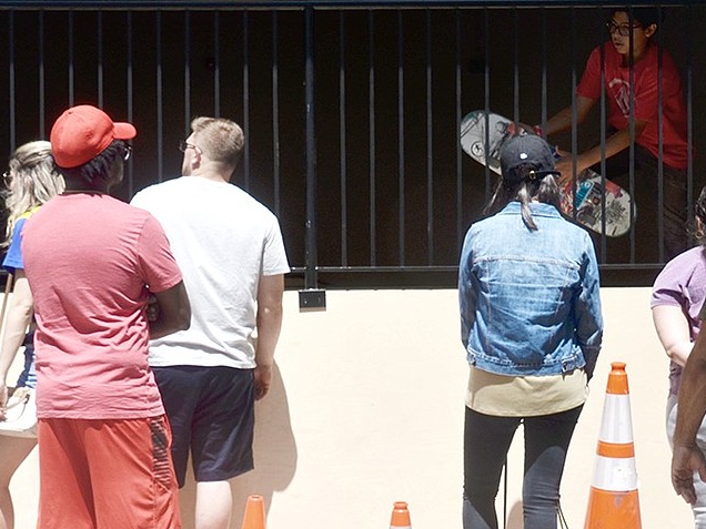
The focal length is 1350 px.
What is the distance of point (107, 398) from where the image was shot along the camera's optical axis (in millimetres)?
3971

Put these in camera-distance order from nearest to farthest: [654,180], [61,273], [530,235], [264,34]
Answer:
[61,273]
[530,235]
[654,180]
[264,34]

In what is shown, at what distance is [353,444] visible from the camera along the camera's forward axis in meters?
5.58

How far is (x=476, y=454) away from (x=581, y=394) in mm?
443

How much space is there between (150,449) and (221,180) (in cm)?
153

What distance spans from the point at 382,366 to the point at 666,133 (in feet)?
6.54

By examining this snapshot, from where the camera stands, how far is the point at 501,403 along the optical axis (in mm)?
4896

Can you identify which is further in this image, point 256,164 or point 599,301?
point 256,164

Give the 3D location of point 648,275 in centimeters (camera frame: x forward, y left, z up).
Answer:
(925, -201, -8)

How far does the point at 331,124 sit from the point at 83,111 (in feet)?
28.6

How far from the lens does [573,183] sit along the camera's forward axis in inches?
247

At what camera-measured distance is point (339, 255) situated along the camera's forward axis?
1278cm

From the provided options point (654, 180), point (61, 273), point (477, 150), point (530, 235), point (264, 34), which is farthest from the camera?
point (264, 34)

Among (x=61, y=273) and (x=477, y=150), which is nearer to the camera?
(x=61, y=273)

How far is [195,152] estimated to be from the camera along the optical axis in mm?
5260

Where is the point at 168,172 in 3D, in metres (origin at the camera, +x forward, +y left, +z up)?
(12.28, 1.68, 0.84)

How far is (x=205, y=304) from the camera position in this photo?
16.7 feet

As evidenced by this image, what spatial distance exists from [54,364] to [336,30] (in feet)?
28.9

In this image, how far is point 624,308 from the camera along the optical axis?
223 inches

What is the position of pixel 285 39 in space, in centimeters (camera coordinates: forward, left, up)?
(1275, 63, 212)

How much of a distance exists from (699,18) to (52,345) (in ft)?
31.0

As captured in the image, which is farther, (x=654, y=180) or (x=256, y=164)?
(x=256, y=164)

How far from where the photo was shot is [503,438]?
4.99 meters
